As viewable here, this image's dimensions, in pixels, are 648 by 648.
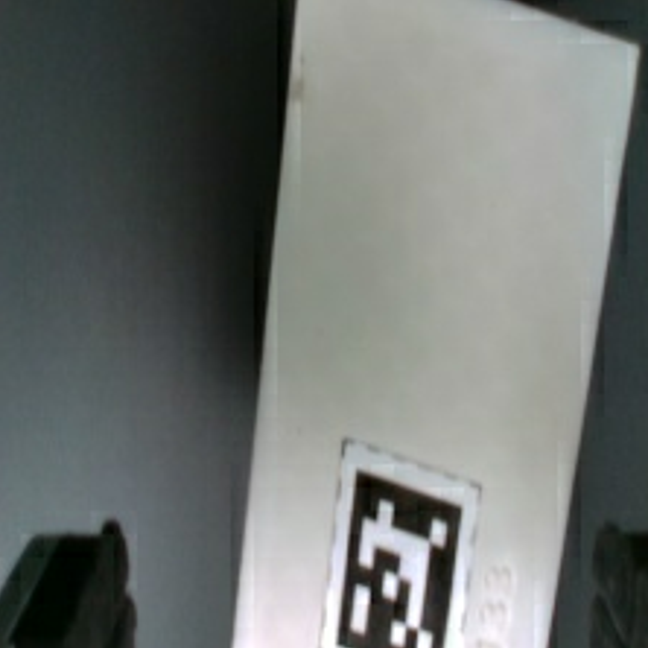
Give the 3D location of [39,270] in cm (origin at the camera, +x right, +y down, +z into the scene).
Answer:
(-6.8, -0.7, 11.1)

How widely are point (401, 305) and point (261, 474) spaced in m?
0.032

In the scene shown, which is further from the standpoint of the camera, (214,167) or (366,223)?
(214,167)

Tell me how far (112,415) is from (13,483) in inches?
1.08

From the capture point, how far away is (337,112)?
8.2 cm

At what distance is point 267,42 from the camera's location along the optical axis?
105mm

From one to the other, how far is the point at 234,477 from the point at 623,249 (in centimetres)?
9.7

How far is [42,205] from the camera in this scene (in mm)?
110

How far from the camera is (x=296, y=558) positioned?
0.290 ft

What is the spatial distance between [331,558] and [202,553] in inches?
1.66

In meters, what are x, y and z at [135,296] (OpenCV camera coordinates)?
(-0.045, -0.004, 0.111)

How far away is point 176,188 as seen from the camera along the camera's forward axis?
4.28 inches

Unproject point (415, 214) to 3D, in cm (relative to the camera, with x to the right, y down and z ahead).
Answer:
(1.7, -1.1, 8.3)

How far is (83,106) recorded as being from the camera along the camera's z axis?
108mm

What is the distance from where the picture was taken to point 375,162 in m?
0.082

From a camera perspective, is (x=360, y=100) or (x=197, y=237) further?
(x=197, y=237)

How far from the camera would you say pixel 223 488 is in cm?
11.4

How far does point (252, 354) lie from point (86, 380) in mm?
41

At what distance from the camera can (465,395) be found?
0.085m

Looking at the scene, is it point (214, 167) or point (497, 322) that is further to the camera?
point (214, 167)

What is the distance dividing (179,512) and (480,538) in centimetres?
7.1
